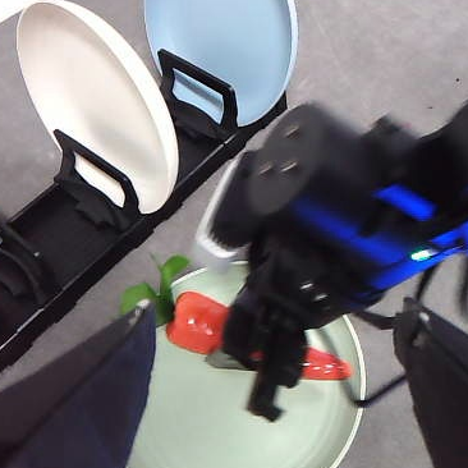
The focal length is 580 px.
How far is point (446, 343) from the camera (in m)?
0.106
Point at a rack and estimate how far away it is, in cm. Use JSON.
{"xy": [13, 278], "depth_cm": 52.8}
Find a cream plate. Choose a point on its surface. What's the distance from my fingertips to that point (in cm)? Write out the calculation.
Where the fingertips would meet: pixel (277, 319), depth ≈ 13.3 cm
Cream plate: pixel (97, 99), depth ≈ 54.1 cm
Ahead = object depth − fingertip depth = 54.1 − 13.3 = 40.8 cm
Right of the fingertips ≈ -16.8 cm
Down from the fingertips ≈ -12.2 cm
Straight-line distance = √(ahead² + right² + down²) = √(40.8² + (-16.8)² + (-12.2)²) = 45.8 cm
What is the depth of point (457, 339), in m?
0.108
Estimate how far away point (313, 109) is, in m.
0.264
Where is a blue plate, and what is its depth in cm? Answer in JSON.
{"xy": [216, 4], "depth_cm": 59.1}
